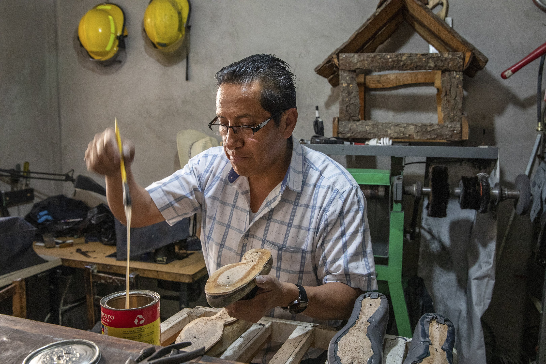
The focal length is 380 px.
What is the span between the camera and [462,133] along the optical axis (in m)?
2.23

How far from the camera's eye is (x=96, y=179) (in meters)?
3.59

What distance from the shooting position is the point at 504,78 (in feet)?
7.55

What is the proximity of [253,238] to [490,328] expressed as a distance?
7.04ft

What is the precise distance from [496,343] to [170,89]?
3.12 meters

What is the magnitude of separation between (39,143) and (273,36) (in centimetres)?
240

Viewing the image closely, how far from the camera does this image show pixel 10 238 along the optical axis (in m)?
2.26

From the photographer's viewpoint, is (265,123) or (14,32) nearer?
(265,123)

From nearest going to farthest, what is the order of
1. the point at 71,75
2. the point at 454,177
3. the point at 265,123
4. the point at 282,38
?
the point at 265,123 → the point at 454,177 → the point at 282,38 → the point at 71,75

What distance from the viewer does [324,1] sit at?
2816 millimetres

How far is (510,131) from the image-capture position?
251 cm

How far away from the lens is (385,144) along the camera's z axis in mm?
2189

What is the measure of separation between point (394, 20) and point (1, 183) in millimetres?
3384

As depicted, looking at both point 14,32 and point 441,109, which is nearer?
point 441,109

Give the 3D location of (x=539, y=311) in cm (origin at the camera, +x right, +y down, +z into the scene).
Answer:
(151, 73, 218)

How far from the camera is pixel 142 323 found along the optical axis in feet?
2.61

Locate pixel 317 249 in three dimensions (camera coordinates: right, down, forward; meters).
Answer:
(0.15, 0.23, 1.31)

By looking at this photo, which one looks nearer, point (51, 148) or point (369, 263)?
point (369, 263)

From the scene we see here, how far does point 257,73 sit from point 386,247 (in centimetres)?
147

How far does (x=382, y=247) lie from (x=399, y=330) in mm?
486

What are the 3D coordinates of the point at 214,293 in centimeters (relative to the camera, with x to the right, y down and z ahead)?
(-12, 23, 80)

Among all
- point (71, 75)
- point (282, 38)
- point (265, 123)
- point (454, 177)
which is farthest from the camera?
point (71, 75)

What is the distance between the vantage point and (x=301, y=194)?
1354 millimetres
